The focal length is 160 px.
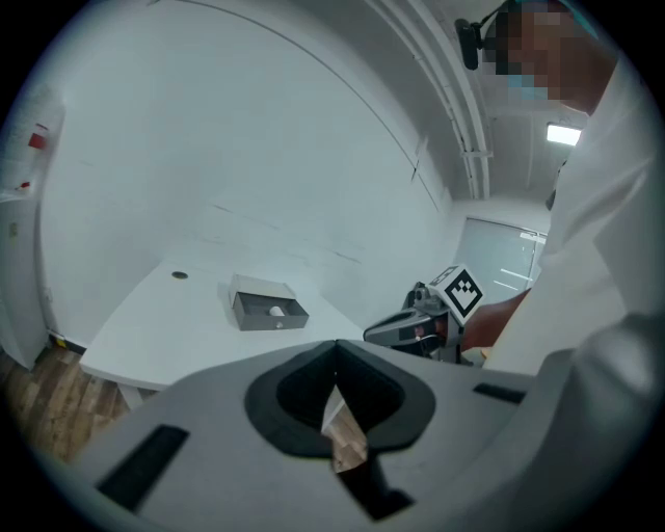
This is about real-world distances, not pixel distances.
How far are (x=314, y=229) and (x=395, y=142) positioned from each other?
1065 millimetres

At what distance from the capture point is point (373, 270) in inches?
53.28

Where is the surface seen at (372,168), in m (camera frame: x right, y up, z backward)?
(0.284, 0.698, -1.021)

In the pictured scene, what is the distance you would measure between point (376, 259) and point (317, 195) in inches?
29.79

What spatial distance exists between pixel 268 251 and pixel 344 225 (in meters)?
0.512

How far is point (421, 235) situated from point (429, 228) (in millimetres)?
254

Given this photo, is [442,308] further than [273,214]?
No

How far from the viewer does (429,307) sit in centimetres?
21.5

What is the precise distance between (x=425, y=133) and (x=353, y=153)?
1293 millimetres

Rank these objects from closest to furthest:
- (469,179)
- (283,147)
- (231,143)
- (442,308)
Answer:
(442,308)
(231,143)
(283,147)
(469,179)

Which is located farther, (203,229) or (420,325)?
(203,229)

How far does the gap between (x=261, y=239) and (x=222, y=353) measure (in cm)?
57.0

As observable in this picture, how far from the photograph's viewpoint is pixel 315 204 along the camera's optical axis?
2.801ft

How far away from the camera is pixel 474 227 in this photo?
200.8 cm

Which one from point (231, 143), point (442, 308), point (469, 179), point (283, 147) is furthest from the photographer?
point (469, 179)

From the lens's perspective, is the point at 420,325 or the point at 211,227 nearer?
the point at 420,325

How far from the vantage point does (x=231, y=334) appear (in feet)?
1.187

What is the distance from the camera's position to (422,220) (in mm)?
1672

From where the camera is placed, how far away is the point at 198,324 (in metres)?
0.326

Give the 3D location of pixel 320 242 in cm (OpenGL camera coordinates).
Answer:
(-7.9, 13.4, -94.9)

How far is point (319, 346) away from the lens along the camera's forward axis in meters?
0.098

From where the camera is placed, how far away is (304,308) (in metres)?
0.740

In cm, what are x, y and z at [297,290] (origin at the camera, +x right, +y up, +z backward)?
(-22.0, -16.0, -94.5)
